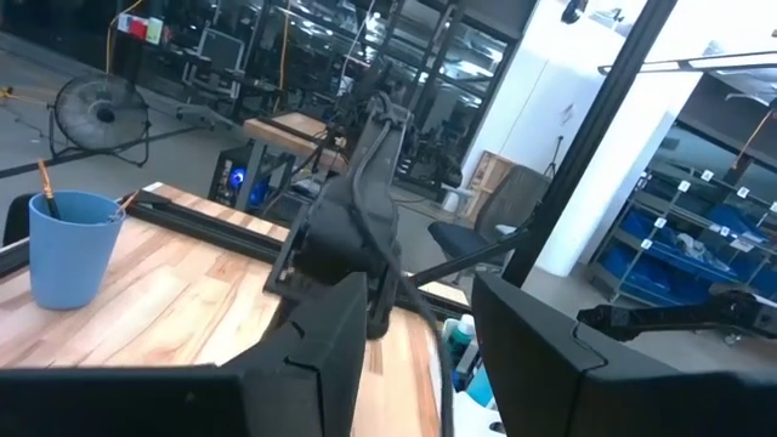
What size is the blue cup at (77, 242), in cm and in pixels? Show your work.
Physical span ≈ 13.7 cm
Edges: (77, 191), (77, 307)
Span in pixels = 307 − 191 = 116 px
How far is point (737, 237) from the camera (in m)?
4.181
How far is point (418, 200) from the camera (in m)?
4.616
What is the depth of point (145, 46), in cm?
360.7
